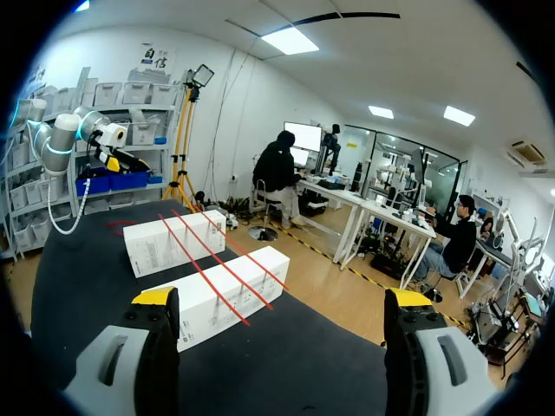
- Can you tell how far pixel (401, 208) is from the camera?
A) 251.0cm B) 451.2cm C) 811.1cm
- A
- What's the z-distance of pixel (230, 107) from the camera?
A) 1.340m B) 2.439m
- B
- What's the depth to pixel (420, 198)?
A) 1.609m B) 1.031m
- A
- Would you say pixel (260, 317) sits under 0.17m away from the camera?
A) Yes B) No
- B
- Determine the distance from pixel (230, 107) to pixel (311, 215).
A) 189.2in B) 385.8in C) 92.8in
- C
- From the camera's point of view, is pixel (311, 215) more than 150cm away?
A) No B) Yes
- B
